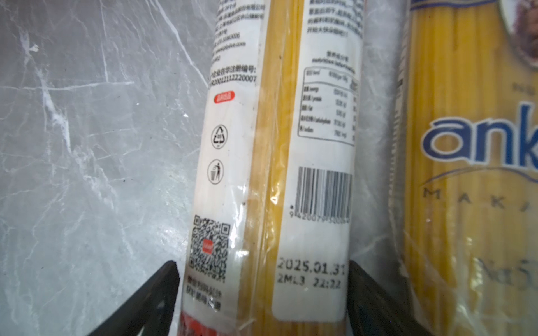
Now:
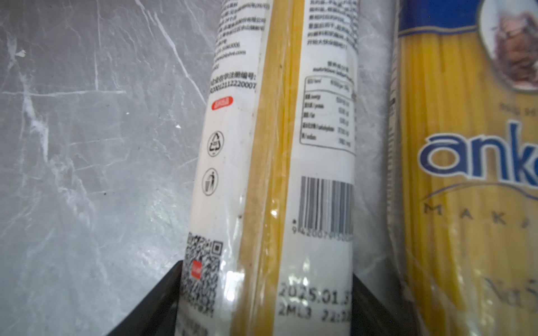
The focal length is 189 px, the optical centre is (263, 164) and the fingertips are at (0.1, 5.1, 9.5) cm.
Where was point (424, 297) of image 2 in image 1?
[418, 273]
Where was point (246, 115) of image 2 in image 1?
[247, 109]
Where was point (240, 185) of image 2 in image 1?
[243, 176]
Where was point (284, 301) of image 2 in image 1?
[282, 271]
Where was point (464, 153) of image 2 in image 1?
[468, 137]
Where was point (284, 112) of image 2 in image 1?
[283, 104]
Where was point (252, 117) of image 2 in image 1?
[253, 111]
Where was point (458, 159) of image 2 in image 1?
[462, 144]
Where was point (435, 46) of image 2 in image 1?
[448, 20]
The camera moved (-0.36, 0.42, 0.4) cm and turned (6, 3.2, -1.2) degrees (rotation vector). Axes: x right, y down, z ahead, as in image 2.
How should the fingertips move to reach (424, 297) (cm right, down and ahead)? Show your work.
In image 1: (418, 273)
Lens distortion: small
With the camera's turn undone = (418, 273) rotated by (-6, -3.2, 1.2) degrees = (408, 299)
Shift in x = 408 - 424 = -16 px
Pixels from centre = 408 - 263 = 145 px
Depth = (focal length * move right - pixels from centre * move ahead) / shift = (189 * (-0.36) - 145 * 0.4) / (-16) = (-68.04 - 58) / (-16) = -126.04 / (-16) = 7.9 cm
Right of the camera ~ 6.7 cm
Down from the camera ~ 5.2 cm
From the fingertips = (right, down, depth) - fingertips = (6.7, 5.2, 7.9) - (0.1, 5.1, 9.5) = (6.6, 0.1, -1.6) cm
Is that point where the fingertips would close? no
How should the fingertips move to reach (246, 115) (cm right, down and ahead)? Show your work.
In image 1: (247, 109)
Lens distortion: small, but non-square pixels can throw off triangulation
Estimated depth ~ 8.4 cm
Right of the camera ~ -0.7 cm
Down from the camera ~ -2.0 cm
From the fingertips = (right, down, depth) - fingertips = (-0.7, -2.0, 8.4) - (0.1, 5.1, 9.5) = (-0.8, -7.1, -1.1) cm
Is that point where the fingertips would close? no
